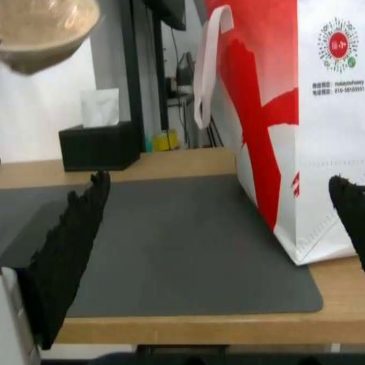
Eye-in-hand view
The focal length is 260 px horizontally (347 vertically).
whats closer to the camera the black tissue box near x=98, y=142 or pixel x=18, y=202 pixel x=18, y=202
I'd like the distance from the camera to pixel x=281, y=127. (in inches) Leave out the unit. 12.1
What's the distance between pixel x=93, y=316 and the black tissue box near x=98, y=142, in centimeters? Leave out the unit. 52.2
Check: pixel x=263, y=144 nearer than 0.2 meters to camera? nope
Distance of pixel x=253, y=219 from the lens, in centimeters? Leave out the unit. 44.7
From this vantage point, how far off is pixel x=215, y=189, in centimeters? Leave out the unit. 57.9
